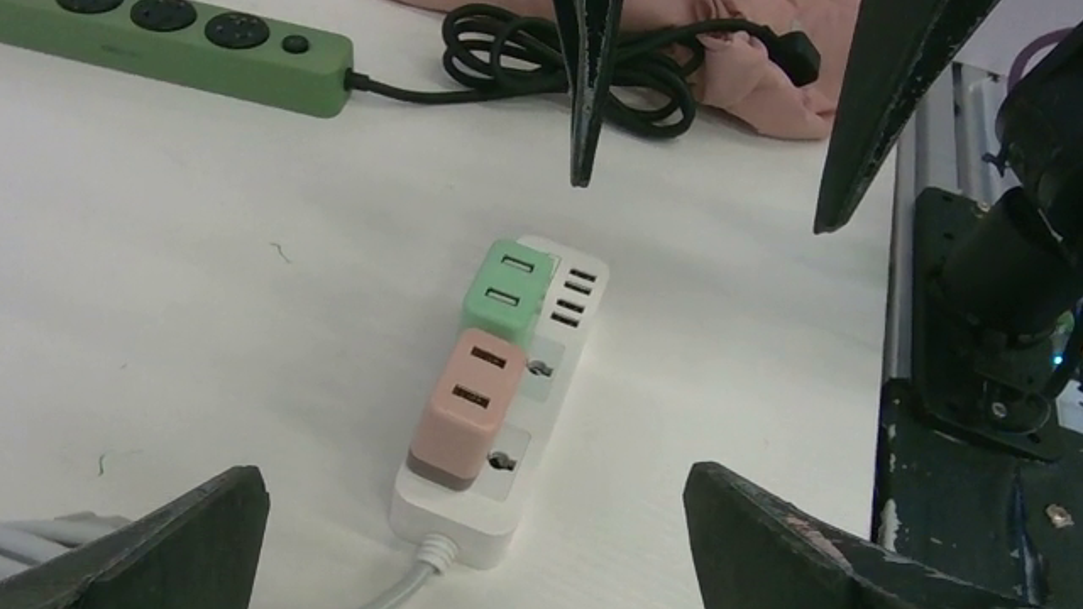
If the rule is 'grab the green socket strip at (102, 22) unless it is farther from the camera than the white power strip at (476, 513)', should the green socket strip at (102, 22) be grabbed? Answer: no
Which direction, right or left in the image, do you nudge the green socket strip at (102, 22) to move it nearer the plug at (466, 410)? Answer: right
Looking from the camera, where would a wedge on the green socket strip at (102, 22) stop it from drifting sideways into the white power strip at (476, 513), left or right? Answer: right
